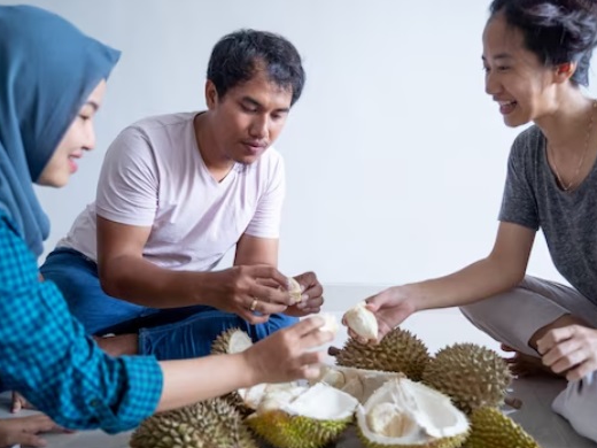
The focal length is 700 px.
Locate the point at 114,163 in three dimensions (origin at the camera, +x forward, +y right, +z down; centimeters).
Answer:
(181, -47, -16)

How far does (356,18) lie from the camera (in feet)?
11.1

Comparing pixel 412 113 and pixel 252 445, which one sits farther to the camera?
pixel 412 113

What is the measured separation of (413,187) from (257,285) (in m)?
2.10

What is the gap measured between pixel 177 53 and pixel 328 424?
2.48 m

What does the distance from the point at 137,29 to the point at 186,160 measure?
70.4 inches

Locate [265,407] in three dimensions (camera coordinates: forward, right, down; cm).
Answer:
(137, -6, 36)

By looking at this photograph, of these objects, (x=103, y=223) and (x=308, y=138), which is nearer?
(x=103, y=223)

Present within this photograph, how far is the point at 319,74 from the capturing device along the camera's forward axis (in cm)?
344

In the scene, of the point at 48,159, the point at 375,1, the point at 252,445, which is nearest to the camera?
the point at 48,159

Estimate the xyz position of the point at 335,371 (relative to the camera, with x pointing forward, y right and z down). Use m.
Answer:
(1.55, 0.08, 0.33)

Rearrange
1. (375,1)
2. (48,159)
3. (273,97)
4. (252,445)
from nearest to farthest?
(48,159), (252,445), (273,97), (375,1)

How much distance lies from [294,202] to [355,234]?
35 centimetres

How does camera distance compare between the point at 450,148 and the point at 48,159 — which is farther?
the point at 450,148

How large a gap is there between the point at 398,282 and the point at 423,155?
654 millimetres

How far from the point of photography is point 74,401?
0.97 m

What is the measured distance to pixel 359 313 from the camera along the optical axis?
154cm

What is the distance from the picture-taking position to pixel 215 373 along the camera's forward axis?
1111 mm

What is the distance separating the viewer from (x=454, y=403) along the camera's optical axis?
1.44m

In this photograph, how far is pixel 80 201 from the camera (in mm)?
3550

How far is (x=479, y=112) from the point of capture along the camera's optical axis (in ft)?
11.3

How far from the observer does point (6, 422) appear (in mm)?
1500

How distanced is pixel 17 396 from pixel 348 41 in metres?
2.31
